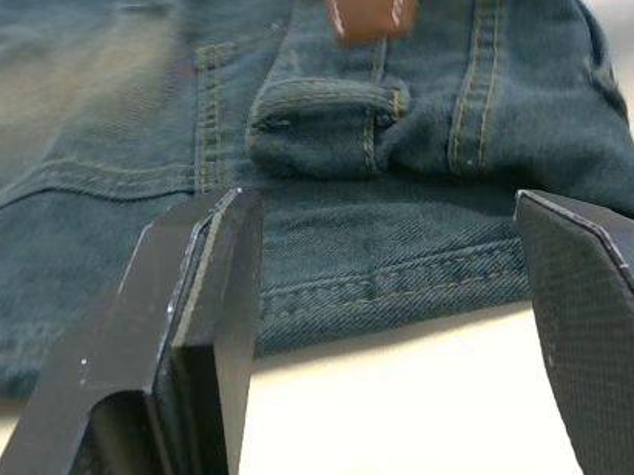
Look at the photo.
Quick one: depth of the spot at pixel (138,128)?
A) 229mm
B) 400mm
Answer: A
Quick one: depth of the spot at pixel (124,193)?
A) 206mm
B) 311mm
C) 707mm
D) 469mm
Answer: A
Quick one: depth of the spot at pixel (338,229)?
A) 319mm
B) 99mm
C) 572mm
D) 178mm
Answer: D
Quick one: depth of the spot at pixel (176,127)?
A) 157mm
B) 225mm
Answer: B
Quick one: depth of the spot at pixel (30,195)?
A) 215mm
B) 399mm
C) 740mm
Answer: A
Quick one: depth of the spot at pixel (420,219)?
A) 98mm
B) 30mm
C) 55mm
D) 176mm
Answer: D
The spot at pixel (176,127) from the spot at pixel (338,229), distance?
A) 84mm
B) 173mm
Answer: A
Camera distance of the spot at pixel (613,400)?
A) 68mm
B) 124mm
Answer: A
